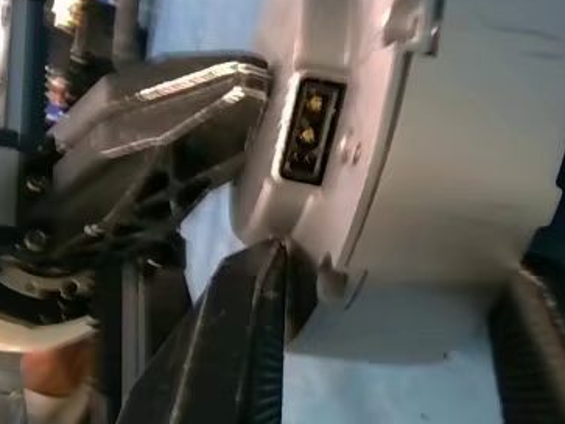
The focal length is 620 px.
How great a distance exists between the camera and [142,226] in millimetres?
131

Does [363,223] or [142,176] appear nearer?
[363,223]

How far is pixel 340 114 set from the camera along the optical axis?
90 mm

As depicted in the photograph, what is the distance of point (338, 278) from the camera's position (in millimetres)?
85

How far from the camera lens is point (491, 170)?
0.07m

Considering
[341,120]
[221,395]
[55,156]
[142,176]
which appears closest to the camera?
[221,395]

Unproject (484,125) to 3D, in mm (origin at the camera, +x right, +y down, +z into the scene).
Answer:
(25, -11, 73)

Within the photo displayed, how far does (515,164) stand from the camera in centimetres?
7.5

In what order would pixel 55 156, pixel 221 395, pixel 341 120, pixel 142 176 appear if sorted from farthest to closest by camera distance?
1. pixel 55 156
2. pixel 142 176
3. pixel 341 120
4. pixel 221 395

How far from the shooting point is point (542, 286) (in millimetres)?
73

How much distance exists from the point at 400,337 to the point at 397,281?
1.3 centimetres

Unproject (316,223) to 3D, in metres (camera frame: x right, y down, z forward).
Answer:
(0.005, 0.002, 0.091)

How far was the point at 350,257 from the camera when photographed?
0.268 ft

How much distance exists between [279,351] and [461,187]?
0.03 meters

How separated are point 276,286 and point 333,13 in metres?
0.04

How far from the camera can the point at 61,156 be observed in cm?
13.6

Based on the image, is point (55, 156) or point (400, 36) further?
point (55, 156)

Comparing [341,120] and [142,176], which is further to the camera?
[142,176]

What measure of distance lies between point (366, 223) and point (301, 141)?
0.78 inches

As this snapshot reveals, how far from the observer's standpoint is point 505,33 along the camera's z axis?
2.89 inches

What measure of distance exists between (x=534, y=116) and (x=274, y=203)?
0.04m

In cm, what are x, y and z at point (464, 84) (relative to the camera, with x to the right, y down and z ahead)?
(2.2, -1.5, 7.3)
